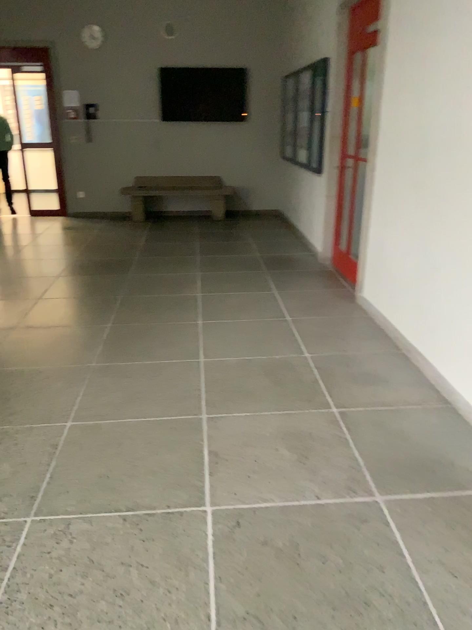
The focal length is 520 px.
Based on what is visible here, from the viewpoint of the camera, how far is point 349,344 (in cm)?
352

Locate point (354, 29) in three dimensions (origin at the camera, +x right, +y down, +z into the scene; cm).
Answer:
(93, -218, 407)

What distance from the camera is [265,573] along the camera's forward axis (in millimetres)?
1753

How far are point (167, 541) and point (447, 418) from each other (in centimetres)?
157

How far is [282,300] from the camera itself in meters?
4.38

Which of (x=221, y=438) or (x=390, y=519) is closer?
(x=390, y=519)

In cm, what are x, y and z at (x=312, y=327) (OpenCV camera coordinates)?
(56, 14, 380)

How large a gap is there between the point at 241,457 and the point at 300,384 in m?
0.77

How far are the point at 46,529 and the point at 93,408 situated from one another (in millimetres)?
871

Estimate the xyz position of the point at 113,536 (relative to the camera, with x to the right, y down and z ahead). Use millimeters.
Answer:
(-447, 836, 1907)

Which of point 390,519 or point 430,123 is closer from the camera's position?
point 390,519

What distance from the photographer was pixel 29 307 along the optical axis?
4230 millimetres

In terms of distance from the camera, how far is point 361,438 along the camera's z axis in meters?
2.49

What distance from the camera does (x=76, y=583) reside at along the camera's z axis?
1714 mm

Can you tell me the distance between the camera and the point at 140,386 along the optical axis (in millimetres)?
2988

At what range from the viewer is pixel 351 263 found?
4488 mm

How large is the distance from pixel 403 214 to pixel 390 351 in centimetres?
91

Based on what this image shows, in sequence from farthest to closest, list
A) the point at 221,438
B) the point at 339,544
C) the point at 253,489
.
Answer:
1. the point at 221,438
2. the point at 253,489
3. the point at 339,544

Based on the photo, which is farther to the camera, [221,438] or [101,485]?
[221,438]

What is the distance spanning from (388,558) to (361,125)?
3.29 metres

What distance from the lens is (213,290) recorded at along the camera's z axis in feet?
15.2

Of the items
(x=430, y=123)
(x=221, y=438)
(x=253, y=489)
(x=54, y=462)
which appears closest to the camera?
(x=253, y=489)

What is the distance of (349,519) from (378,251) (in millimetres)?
2305
